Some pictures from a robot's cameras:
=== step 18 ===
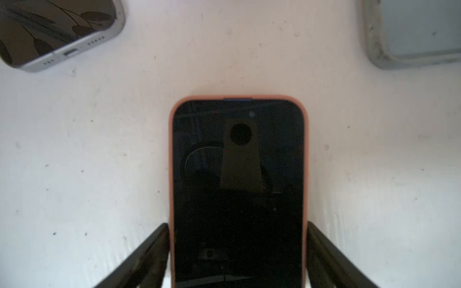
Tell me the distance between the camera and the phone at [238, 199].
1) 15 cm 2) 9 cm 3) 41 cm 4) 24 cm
2
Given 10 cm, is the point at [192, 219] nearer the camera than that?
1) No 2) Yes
2
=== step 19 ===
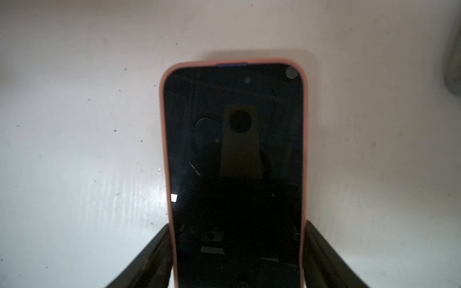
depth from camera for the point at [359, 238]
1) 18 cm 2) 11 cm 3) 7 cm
2
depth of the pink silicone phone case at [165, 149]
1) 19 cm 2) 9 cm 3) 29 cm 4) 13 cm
2
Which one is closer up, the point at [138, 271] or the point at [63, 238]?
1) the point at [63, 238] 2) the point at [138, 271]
2
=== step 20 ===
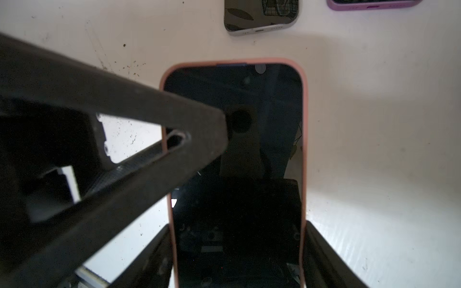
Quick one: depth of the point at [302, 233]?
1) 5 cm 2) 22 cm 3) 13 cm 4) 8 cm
4
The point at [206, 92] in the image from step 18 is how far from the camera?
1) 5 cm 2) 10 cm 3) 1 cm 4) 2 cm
2
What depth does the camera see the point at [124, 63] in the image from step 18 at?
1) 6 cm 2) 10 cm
2
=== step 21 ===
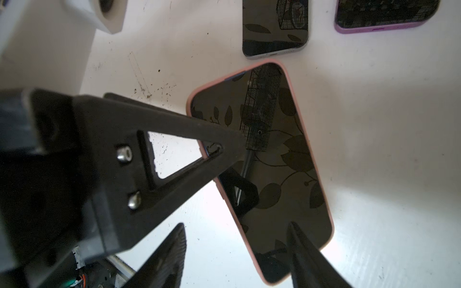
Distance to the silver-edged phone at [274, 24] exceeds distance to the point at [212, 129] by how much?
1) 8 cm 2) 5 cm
1
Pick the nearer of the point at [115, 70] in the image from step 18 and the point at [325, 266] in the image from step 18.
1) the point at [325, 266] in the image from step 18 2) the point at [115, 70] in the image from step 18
1
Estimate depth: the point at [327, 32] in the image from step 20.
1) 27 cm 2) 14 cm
2
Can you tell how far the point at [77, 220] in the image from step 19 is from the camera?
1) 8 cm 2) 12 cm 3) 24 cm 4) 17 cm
2
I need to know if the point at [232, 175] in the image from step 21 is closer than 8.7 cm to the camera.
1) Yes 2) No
2
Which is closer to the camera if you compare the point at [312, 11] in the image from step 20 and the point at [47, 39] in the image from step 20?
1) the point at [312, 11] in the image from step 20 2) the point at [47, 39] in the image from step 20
1
